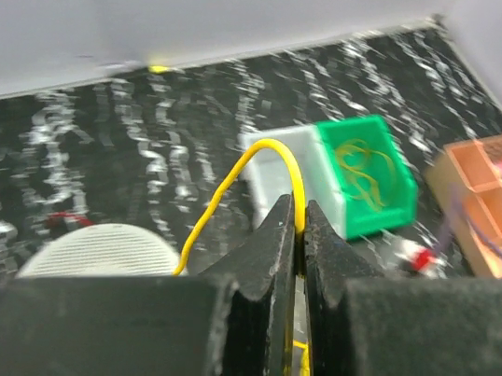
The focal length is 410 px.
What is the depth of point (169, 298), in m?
0.03
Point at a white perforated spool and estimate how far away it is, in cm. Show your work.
Location: (107, 249)
Edges: (39, 251), (173, 248)
Size in pixels = sqrt((173 - 39)^2 + (251 - 248)^2) = 134 px
Physical size ≈ 15.5 cm
Depth = focal length * physical size / size in pixels = 410 * 15.5 / 134 = 47.4 cm
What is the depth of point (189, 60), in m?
0.77
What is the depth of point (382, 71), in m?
0.86
